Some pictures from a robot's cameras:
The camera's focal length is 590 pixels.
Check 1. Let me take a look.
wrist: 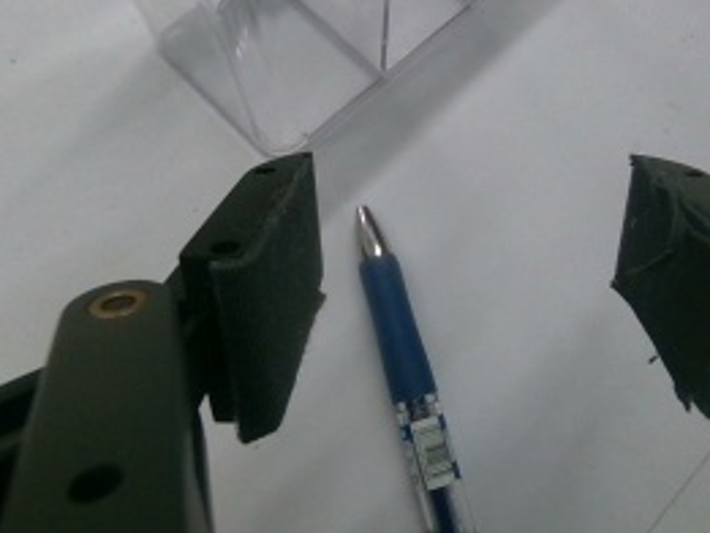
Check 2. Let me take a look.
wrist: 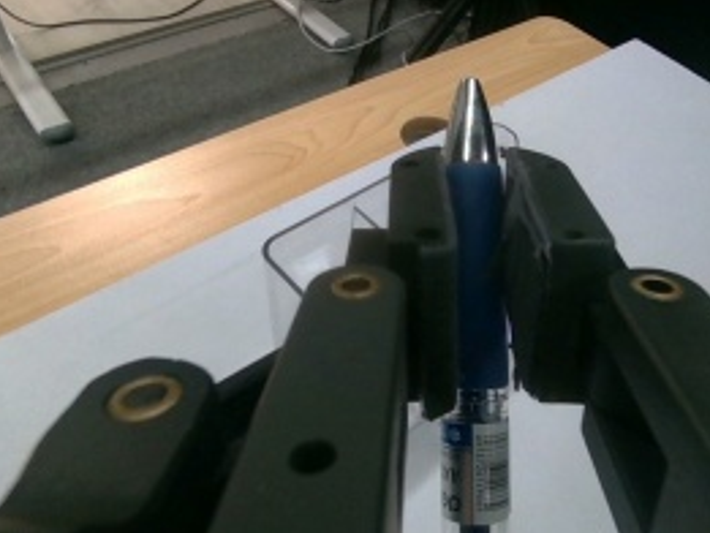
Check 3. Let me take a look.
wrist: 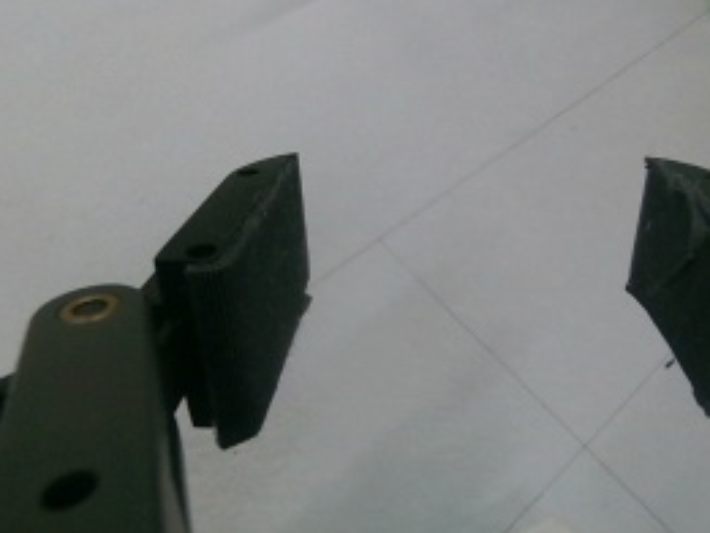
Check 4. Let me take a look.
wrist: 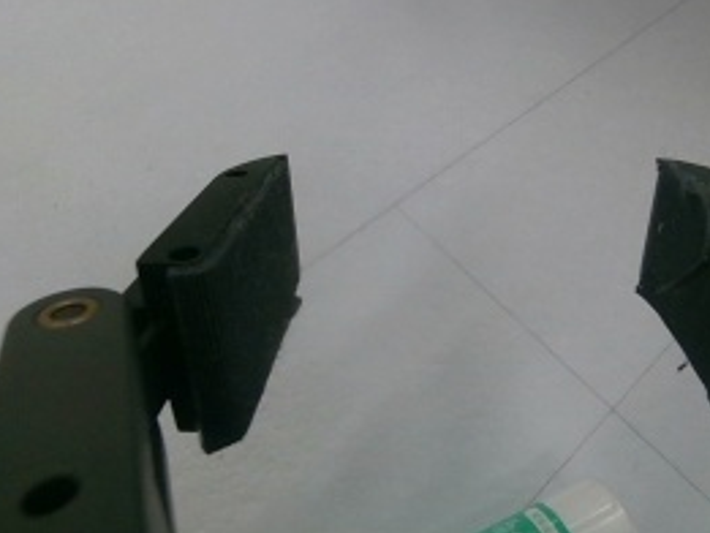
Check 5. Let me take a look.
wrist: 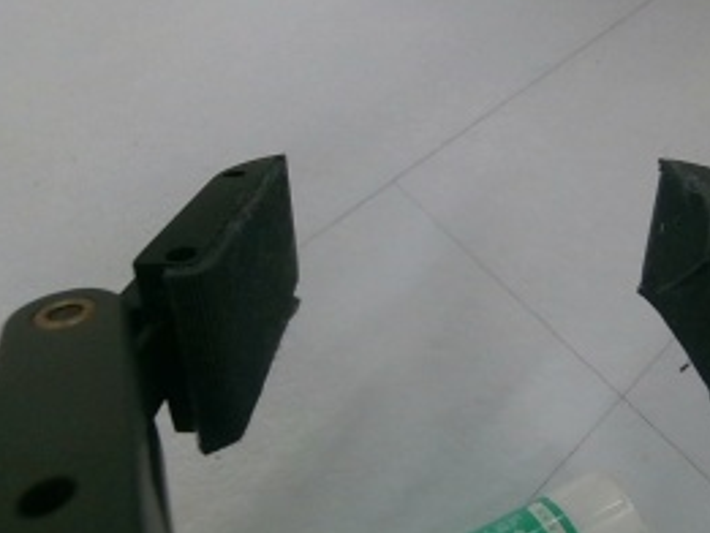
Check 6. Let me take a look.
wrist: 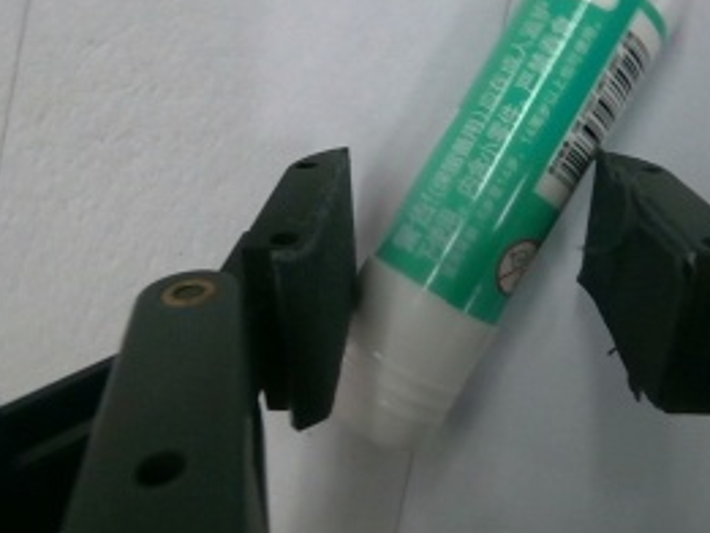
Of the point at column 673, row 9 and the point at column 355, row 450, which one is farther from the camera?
the point at column 355, row 450
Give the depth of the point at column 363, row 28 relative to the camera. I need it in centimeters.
about 11.7 centimeters
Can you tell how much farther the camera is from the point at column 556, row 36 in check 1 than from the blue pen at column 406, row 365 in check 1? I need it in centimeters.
about 3.6 centimeters
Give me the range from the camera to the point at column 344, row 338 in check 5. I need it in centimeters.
about 16.3 centimeters
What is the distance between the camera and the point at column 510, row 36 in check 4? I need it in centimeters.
about 23.7 centimeters
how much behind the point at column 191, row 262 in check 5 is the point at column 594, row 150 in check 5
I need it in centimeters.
about 10.8 centimeters
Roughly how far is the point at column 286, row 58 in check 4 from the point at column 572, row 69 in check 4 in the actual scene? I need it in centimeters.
about 11.3 centimeters
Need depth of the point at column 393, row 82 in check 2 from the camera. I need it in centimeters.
about 48.8 centimeters
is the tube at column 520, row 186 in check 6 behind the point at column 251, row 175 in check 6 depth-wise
no
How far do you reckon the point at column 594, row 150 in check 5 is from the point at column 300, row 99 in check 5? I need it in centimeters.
about 10.1 centimeters
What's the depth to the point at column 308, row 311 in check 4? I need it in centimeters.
about 17.8 centimeters
